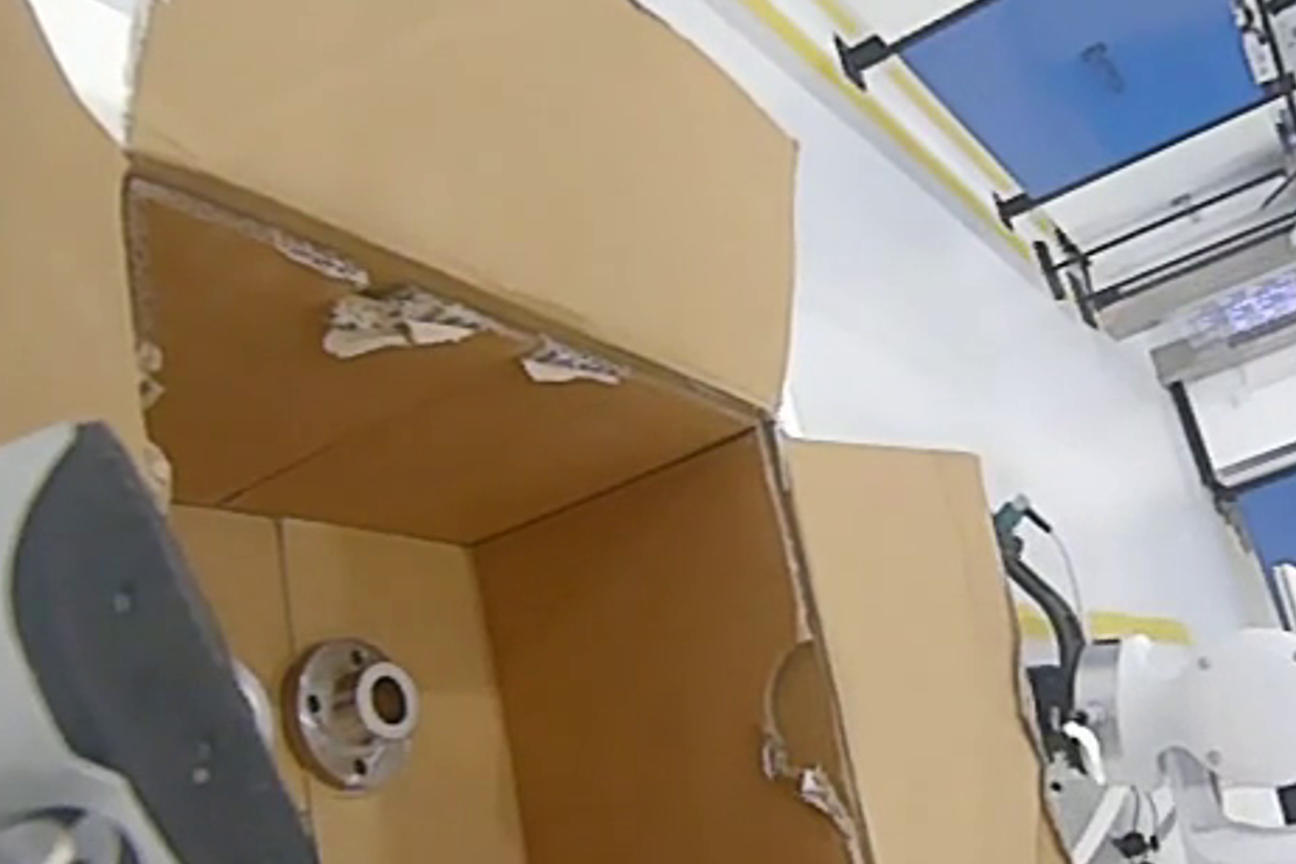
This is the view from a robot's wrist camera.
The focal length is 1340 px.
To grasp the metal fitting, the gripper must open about 5 centimetres.
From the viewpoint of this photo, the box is 55 centimetres away.
